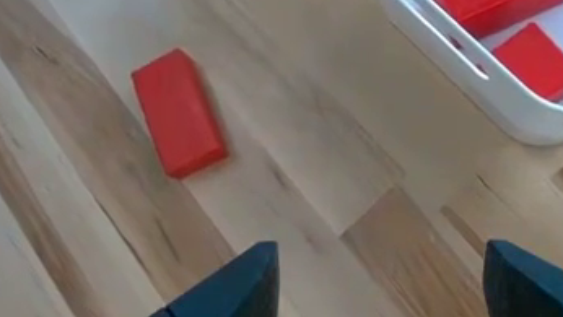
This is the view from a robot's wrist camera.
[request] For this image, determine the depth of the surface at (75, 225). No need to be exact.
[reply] The surface at (75, 225) sits about 0.30 m away.
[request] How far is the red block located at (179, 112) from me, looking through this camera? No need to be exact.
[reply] Close to 0.28 m.
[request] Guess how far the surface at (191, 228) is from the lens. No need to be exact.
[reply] Roughly 0.28 m from the viewpoint.
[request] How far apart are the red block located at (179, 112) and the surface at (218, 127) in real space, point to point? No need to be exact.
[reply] That's roughly 0.02 m.
